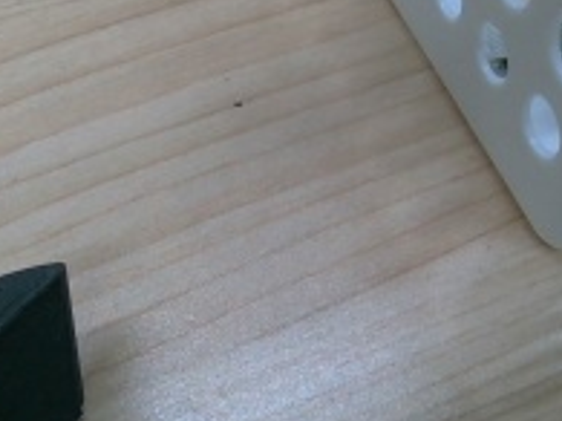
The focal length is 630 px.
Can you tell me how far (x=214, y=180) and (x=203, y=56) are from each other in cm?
3.9

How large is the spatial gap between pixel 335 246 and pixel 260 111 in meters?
0.043

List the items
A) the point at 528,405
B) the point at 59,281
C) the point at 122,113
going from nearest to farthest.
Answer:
the point at 59,281 < the point at 528,405 < the point at 122,113

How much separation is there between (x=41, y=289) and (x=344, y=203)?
0.270 feet

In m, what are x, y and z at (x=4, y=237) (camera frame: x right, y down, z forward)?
(-0.066, 0.007, 0.152)

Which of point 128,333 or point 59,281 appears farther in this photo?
point 128,333

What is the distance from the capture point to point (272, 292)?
0.144 m

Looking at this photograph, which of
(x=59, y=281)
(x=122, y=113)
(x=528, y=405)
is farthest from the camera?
(x=122, y=113)

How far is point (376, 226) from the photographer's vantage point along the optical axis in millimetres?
151

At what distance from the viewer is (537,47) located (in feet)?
0.405

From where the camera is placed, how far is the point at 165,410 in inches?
5.21

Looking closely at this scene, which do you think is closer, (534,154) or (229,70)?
(534,154)

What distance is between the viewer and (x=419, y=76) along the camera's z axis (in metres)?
0.172

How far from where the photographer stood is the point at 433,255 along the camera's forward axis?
14.7 cm

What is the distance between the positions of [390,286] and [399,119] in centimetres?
4.7

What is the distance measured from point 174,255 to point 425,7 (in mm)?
90

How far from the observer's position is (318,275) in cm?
14.5

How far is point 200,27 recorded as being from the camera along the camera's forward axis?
0.590 ft

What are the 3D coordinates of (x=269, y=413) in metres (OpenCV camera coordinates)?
(-0.002, 0.043, 0.131)

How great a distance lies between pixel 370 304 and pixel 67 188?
0.079 meters

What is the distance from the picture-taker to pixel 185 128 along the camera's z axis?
0.165 meters

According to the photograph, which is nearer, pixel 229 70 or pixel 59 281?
pixel 59 281

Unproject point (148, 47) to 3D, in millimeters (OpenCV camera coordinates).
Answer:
(-36, -45, 177)
